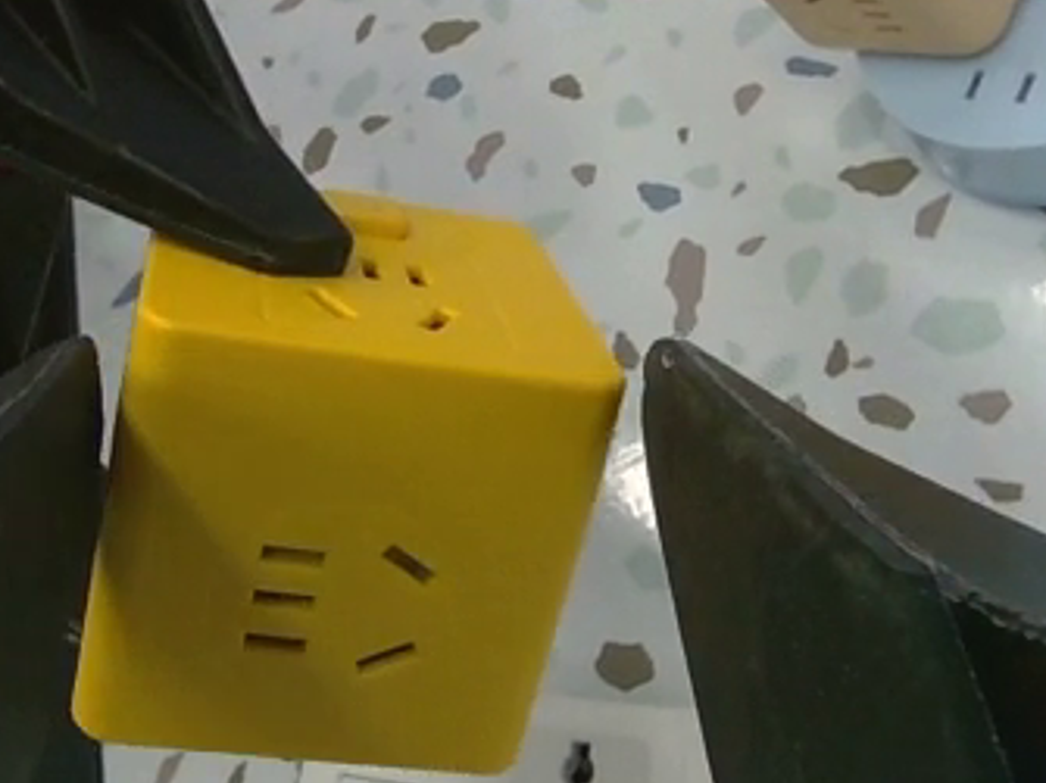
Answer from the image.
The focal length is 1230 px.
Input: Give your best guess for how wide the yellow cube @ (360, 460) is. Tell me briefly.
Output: Somewhere near 57 millimetres.
